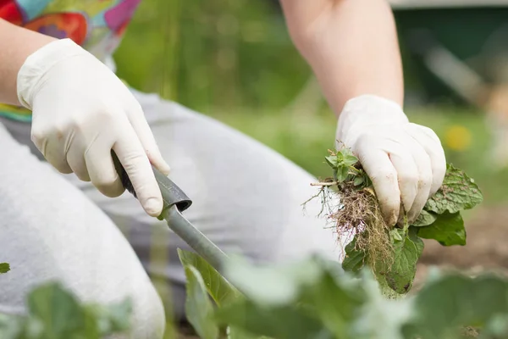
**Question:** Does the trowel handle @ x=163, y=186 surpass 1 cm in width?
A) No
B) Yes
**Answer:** B)

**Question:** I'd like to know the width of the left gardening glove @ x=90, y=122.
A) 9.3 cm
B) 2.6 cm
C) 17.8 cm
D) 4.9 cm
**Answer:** A)

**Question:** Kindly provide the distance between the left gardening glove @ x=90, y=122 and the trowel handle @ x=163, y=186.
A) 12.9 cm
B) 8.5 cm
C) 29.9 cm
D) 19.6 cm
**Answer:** B)

